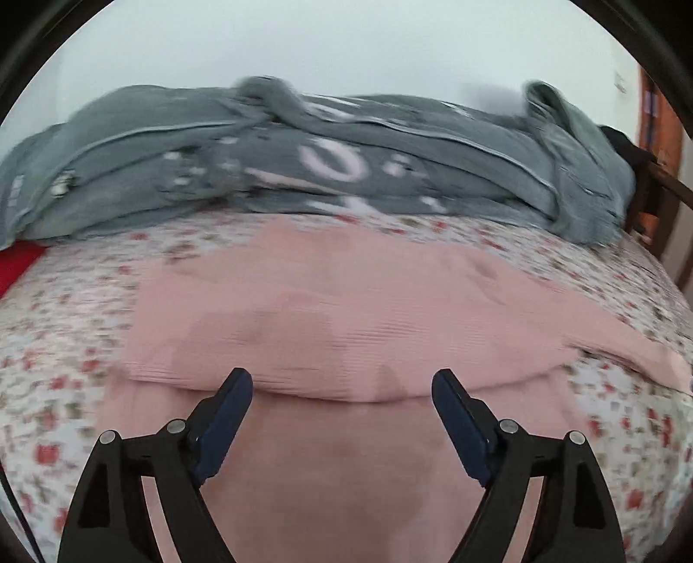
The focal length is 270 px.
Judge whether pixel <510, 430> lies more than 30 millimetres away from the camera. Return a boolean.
true
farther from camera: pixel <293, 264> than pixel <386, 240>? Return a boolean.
false
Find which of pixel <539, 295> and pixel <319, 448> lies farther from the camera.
Pixel <539, 295>, it's more distant.
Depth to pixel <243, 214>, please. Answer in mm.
It's 397 millimetres away.
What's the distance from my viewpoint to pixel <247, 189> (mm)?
The camera is 391 millimetres from pixel <247, 189>.
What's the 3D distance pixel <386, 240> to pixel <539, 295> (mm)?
202 millimetres
